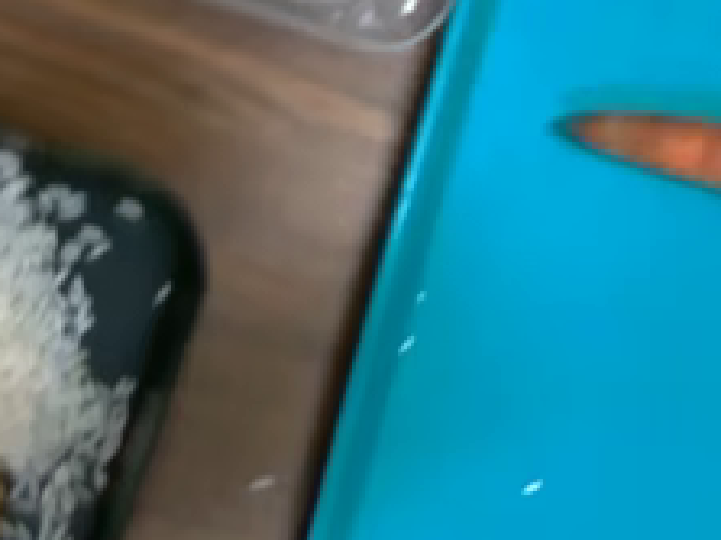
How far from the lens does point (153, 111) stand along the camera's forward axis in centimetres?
30.0

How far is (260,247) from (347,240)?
2.5 cm

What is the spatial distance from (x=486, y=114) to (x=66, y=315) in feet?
0.426

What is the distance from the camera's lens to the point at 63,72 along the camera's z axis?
0.976 feet

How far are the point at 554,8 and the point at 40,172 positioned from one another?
150mm

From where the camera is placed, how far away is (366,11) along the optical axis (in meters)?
0.299

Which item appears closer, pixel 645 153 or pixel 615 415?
pixel 645 153

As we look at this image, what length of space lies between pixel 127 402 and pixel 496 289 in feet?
0.360

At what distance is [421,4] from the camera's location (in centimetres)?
30.0

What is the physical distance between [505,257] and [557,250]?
0.63 inches

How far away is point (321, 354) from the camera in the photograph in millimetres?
311

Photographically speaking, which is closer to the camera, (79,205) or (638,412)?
(79,205)

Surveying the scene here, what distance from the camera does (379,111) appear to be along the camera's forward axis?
306mm

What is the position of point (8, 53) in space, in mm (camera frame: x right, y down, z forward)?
(-93, -58, 296)

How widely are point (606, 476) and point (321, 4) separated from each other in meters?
0.164

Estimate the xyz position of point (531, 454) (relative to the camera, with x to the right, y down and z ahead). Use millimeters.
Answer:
(53, 56, 316)

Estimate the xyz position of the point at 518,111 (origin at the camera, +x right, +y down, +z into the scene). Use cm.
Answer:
(4.7, -4.6, 30.6)

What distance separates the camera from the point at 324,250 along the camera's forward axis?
308 millimetres

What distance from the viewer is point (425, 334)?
310mm

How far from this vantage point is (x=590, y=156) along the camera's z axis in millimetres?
309
